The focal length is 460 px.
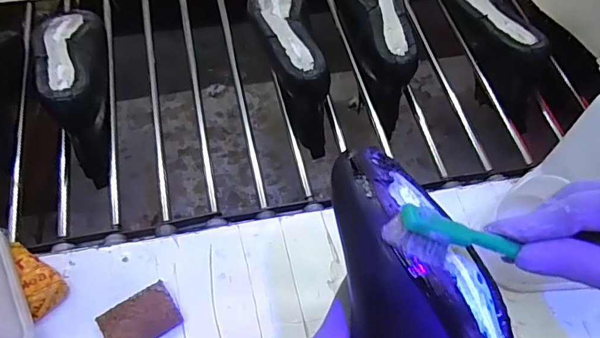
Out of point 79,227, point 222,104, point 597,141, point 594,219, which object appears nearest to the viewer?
point 594,219

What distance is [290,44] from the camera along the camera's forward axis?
617 mm

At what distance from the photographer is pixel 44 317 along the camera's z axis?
455 mm

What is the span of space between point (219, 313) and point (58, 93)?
31.3 centimetres

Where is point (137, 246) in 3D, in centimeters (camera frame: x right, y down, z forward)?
(-17.5, 8.5, 50.0)

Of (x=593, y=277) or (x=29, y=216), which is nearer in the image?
(x=593, y=277)

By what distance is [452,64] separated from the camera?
75.9 cm

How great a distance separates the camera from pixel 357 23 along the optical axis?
676 mm

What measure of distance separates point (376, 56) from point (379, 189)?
16.15 inches

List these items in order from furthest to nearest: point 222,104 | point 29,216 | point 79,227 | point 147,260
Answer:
point 222,104, point 79,227, point 29,216, point 147,260

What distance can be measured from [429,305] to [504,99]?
541mm

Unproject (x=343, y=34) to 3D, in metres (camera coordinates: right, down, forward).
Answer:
(0.069, -0.205, 0.728)

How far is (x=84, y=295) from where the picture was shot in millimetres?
472

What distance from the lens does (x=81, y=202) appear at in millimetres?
726

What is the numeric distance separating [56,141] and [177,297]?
28.6 centimetres

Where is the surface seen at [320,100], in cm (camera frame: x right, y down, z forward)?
(2.7, -8.8, 61.0)

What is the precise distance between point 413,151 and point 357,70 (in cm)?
19.5

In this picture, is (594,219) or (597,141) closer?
(594,219)

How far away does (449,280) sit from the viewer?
0.734 ft

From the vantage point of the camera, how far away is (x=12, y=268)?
459mm

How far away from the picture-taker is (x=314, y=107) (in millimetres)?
614

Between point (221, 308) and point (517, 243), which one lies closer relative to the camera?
point (517, 243)

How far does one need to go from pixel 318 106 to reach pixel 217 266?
25.2 cm
